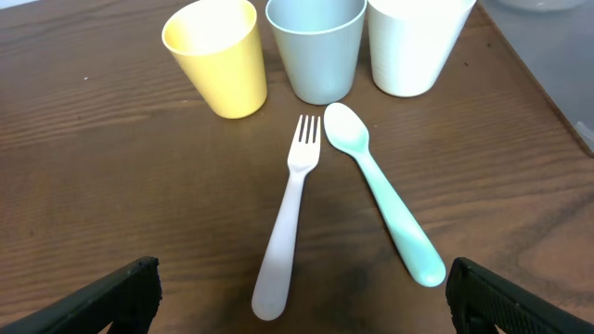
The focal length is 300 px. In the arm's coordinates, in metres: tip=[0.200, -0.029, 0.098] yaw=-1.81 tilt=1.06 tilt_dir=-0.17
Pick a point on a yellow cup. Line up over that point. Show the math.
Yellow cup: pixel (211, 35)
Spot straight below the gripper: (319, 321)
Offset right in the image ≈ -0.086 m
Offset up in the image ≈ 0.221 m
Image right, in the arm's axes = (cos(yaw), sin(yaw)) = (cos(-1.81), sin(-1.81)) = (-0.237, -0.972)
Image up, in the arm's axes = (-sin(yaw), cos(yaw)) = (0.972, -0.237)
Move = offset right × image right + offset up × image up = -0.086 × (-0.237, -0.972) + 0.221 × (0.972, -0.237) = (0.235, 0.031) m
New position = tip + move = (0.200, -0.029) + (0.235, 0.031) = (0.435, 0.002) m
Length of the move = √(0.235² + 0.031²) = 0.237 m
Lined up to begin with (within 0.02 m)? 0.237 ≥ 0.02, so no
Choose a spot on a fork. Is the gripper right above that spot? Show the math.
Fork: pixel (271, 290)
Spot straight below the gripper: (319, 321)
Offset right in the image ≈ -0.030 m
Offset up in the image ≈ 0.017 m
Image right, in the arm's axes = (cos(yaw), sin(yaw)) = (cos(-1.81), sin(-1.81)) = (-0.237, -0.972)
Image up, in the arm's axes = (-sin(yaw), cos(yaw)) = (0.972, -0.237)
Move = offset right × image right + offset up × image up = -0.030 × (-0.237, -0.972) + 0.017 × (0.972, -0.237) = (0.024, 0.025) m
New position = tip + move = (0.200, -0.029) + (0.024, 0.025) = (0.224, -0.004) m
Length of the move = √(0.024² + 0.025²) = 0.035 m
Lined up (within 0.02 m)? 0.035 ≥ 0.02, so no
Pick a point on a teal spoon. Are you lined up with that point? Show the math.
Teal spoon: pixel (347, 133)
Spot straight below the gripper: (319, 321)
Offset right in the image ≈ 0.028 m
Offset up in the image ≈ 0.141 m
Image right, in the arm's axes = (cos(yaw), sin(yaw)) = (cos(-1.81), sin(-1.81)) = (-0.237, -0.972)
Image up, in the arm's axes = (-sin(yaw), cos(yaw)) = (0.972, -0.237)
Move = offset right × image right + offset up × image up = 0.028 × (-0.237, -0.972) + 0.141 × (0.972, -0.237) = (0.130, -0.061) m
New position = tip + move = (0.200, -0.029) + (0.130, -0.061) = (0.330, -0.090) m
Length of the move = √(0.130² + (-0.061)²) = 0.144 m
Lined up (within 0.02 m)? 0.144 ≥ 0.02, so no
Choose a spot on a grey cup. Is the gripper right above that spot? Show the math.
Grey cup: pixel (327, 63)
Spot straight below the gripper: (319, 321)
Offset right in the image ≈ 0.015 m
Offset up in the image ≈ 0.175 m
Image right, in the arm's axes = (cos(yaw), sin(yaw)) = (cos(-1.81), sin(-1.81)) = (-0.237, -0.972)
Image up, in the arm's axes = (-sin(yaw), cos(yaw)) = (0.972, -0.237)
Move = offset right × image right + offset up × image up = 0.015 × (-0.237, -0.972) + 0.175 × (0.972, -0.237) = (0.167, -0.056) m
New position = tip + move = (0.200, -0.029) + (0.167, -0.056) = (0.367, -0.085) m
Length of the move = √(0.167² + (-0.056)²) = 0.176 m
Lined up (within 0.02 m)? 0.176 ≥ 0.02, so no
